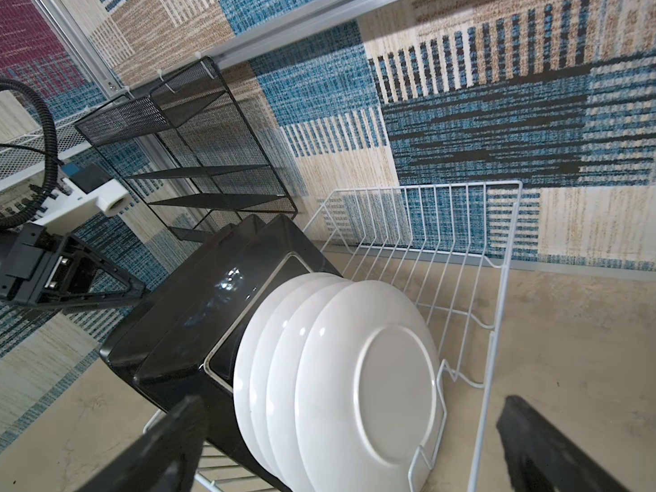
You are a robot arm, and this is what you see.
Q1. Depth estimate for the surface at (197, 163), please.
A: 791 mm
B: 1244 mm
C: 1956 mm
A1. A

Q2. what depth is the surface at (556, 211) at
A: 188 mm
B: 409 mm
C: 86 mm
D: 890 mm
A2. B

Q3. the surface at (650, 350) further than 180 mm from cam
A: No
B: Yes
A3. B

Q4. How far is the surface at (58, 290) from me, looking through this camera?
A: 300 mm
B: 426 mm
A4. A

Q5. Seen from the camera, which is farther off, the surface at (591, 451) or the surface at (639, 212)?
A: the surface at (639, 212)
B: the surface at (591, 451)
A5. A

